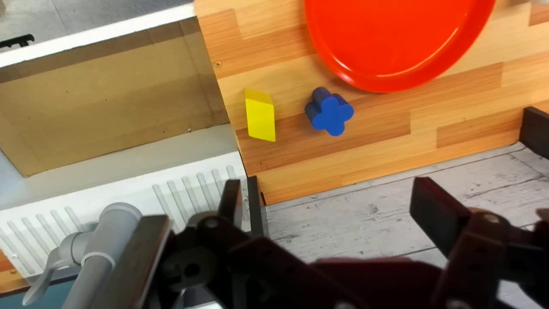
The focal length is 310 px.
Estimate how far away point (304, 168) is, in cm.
38.2
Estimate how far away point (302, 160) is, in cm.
37.7
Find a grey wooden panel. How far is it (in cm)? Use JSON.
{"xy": [351, 223], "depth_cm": 34.2}
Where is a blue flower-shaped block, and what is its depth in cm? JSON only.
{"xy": [330, 112], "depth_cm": 30.8}
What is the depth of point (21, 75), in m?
0.40
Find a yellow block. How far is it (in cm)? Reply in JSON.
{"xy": [261, 118], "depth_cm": 30.3}
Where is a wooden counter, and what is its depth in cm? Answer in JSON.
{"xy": [377, 125], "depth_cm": 36.4}
